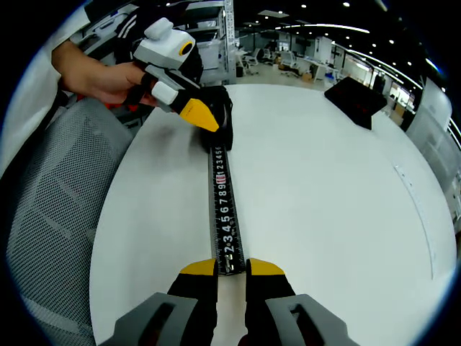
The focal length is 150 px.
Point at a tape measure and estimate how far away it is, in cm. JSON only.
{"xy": [227, 249], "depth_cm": 11.4}
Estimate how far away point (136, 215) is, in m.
0.16
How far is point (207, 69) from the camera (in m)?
0.92
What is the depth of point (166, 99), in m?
0.15
